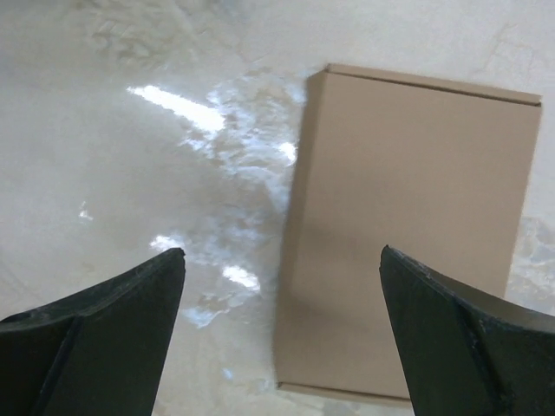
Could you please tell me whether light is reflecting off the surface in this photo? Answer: Yes, there are bright reflections on the surface.
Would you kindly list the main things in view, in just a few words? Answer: Brown cardboard box, shiny grey surface, two black gripper fingers.
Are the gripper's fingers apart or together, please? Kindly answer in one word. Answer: Apart
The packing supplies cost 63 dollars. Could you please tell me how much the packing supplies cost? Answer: The packing supplies cost 63 dollars.
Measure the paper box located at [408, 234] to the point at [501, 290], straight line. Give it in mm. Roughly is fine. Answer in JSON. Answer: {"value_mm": 72}
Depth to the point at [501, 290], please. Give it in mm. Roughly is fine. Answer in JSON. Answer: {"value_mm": 212}
